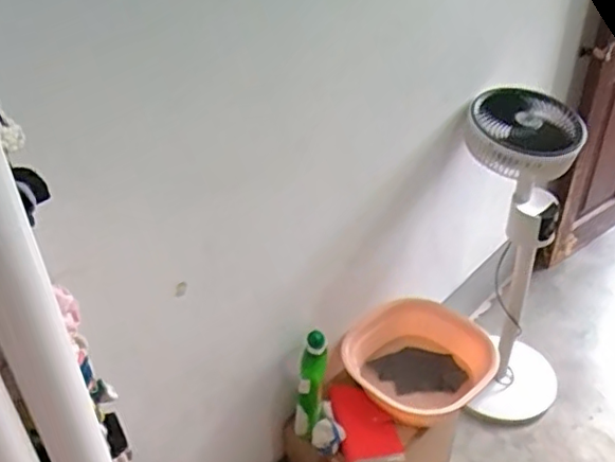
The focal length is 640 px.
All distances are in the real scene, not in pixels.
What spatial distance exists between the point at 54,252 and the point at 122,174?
0.361ft

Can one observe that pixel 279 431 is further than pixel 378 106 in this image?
Yes

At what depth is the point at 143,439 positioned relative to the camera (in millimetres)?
938

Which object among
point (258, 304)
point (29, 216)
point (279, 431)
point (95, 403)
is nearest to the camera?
point (29, 216)

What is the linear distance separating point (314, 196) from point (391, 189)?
10.15 inches

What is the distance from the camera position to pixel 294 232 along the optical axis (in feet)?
3.352

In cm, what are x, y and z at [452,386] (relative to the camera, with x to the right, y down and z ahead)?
(30.0, 32.0, 133.1)

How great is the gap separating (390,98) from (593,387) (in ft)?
3.688

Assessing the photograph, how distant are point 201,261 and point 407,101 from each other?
0.506 m

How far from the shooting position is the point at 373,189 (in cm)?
118.3

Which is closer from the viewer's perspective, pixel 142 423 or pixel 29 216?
pixel 29 216

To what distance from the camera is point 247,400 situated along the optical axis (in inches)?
44.31

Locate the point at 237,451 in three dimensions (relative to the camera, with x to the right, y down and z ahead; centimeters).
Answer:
(-12.7, 40.0, 116.7)

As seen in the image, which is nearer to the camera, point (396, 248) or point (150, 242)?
point (150, 242)

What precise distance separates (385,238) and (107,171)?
751 millimetres

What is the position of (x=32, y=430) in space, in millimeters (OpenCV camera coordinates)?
(-289, 209, 676)

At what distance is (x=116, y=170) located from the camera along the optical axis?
0.662 metres

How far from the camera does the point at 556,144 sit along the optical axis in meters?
1.344

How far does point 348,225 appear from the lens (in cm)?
115.9

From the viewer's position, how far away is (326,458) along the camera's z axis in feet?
4.045

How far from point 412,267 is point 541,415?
0.551 m

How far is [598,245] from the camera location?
7.648 feet

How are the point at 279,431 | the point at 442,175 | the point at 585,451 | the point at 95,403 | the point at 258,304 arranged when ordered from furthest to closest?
1. the point at 585,451
2. the point at 442,175
3. the point at 279,431
4. the point at 258,304
5. the point at 95,403
